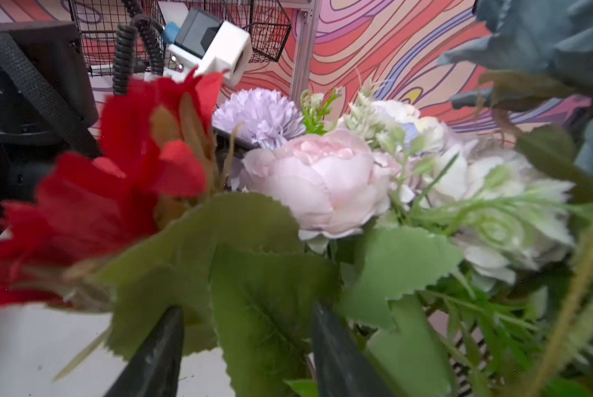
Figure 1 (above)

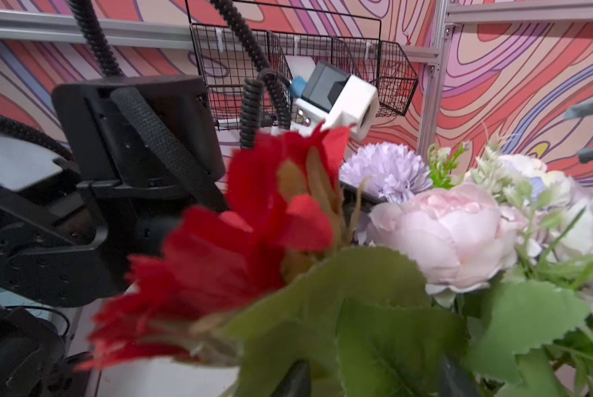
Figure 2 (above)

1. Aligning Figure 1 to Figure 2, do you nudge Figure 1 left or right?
Right
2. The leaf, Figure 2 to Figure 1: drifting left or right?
Left
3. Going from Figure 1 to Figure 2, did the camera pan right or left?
Left
